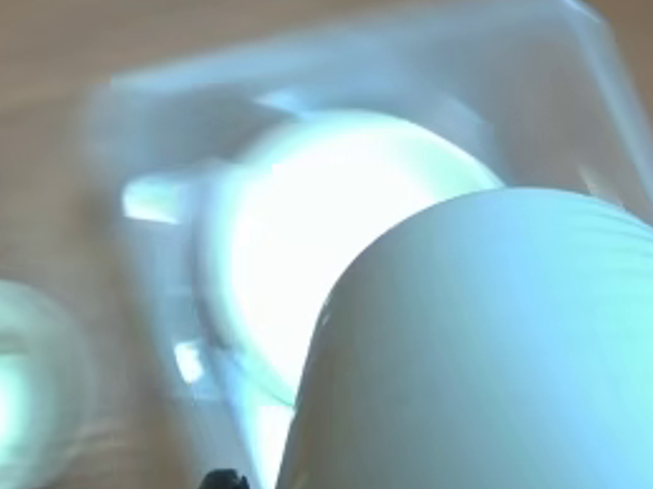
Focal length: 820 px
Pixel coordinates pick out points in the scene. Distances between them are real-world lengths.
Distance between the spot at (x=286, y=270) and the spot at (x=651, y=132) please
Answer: approx. 0.315 m
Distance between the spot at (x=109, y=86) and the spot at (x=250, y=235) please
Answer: approx. 0.158 m
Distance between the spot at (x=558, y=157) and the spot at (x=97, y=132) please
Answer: approx. 0.319 m
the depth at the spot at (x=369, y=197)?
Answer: approx. 0.471 m
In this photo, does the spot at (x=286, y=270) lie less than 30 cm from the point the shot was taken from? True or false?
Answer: false
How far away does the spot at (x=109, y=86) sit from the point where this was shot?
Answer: approx. 0.529 m
